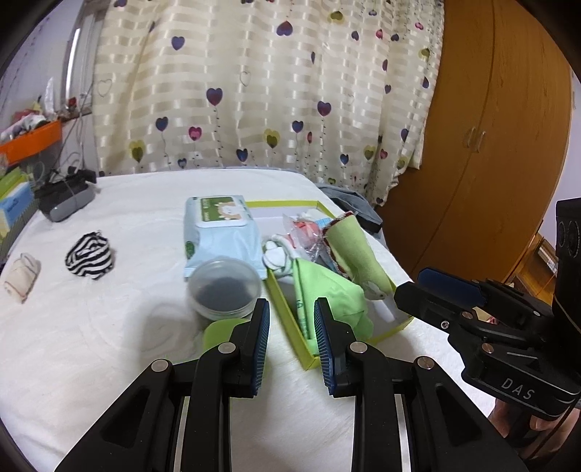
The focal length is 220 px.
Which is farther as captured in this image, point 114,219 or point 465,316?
point 114,219

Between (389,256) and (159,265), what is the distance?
0.377 metres

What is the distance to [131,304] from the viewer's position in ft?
0.686

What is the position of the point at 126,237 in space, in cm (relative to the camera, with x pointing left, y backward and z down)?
(26.3, -29.1, -1.5)

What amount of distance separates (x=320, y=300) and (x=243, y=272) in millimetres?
114

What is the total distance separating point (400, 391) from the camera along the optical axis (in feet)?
0.204

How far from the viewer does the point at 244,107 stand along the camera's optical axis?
0.603m

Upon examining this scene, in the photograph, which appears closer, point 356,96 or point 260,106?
point 260,106

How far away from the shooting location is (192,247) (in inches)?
10.04

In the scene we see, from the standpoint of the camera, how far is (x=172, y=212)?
0.366m

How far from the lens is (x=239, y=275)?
21.0cm

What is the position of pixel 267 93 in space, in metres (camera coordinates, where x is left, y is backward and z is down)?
(0.076, -0.623, -0.517)

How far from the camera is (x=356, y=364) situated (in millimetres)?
71

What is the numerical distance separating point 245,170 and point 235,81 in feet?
0.995

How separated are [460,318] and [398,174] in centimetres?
102.1

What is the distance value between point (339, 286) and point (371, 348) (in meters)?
0.130

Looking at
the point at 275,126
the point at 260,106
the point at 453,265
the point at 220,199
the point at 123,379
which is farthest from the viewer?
the point at 453,265

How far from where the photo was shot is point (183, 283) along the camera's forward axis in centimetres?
25.4

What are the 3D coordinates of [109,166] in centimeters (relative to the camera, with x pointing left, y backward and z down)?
(52.6, -46.3, -23.5)

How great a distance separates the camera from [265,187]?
1.668 feet

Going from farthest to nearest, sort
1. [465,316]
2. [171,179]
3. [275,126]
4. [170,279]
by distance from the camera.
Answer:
1. [275,126]
2. [171,179]
3. [170,279]
4. [465,316]

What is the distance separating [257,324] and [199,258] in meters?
0.158

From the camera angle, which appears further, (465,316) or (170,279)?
(170,279)
